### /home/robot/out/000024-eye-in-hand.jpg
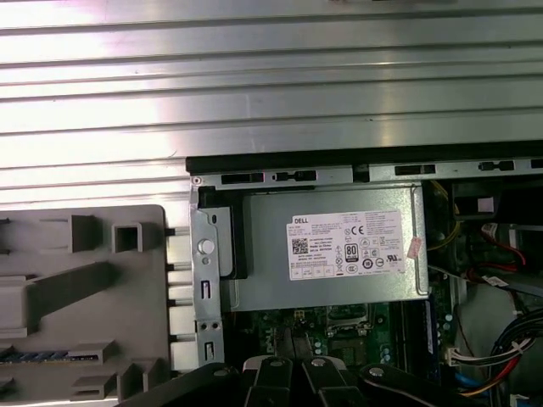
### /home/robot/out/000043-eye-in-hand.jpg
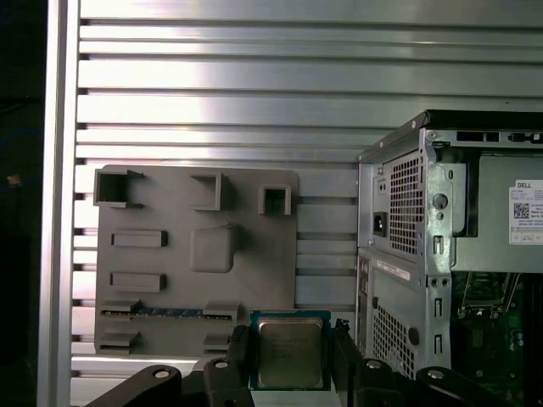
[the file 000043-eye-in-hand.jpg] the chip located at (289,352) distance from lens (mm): 154
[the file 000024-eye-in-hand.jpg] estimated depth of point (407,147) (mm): 217
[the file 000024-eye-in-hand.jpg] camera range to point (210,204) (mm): 213
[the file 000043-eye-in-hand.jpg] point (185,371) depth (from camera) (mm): 362
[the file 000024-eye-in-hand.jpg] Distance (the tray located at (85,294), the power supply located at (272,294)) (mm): 211
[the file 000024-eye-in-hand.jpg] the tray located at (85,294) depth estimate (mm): 326
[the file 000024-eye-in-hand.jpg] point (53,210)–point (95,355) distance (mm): 165
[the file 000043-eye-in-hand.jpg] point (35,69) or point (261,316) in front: point (261,316)
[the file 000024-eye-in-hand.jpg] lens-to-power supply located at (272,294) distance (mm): 222
